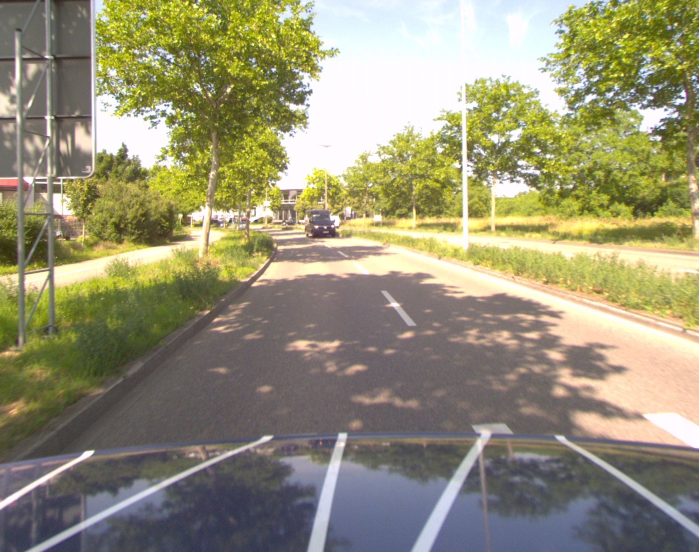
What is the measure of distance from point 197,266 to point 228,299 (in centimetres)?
559

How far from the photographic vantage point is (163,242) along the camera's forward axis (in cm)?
3043

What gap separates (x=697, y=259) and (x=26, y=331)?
1760cm

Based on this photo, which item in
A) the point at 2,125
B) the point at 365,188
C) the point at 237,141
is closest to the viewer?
the point at 2,125

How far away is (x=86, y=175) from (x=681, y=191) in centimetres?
5453

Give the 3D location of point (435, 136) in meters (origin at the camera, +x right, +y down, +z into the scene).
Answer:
(6.26, -10.24, 30.02)

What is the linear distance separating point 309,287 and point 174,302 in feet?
11.0

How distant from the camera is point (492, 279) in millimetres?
10624

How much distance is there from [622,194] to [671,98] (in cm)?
2784

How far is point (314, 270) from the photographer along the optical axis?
14.3 metres

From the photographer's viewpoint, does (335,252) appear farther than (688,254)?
Yes

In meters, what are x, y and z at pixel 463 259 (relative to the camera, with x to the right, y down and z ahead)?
(3.58, -0.54, 13.49)

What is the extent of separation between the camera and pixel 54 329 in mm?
6146

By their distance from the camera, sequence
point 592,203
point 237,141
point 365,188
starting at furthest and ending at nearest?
point 365,188
point 592,203
point 237,141

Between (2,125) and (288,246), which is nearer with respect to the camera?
(2,125)

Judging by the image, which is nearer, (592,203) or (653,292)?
(653,292)

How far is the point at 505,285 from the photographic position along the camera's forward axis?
9.94 meters

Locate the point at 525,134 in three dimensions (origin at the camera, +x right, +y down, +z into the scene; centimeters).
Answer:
(1169, -946, 2743)

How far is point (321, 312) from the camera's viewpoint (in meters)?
7.95

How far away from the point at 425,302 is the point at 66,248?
60.2 ft

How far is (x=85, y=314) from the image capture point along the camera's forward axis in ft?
22.2

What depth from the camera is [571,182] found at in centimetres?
4511

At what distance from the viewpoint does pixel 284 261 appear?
17.7m
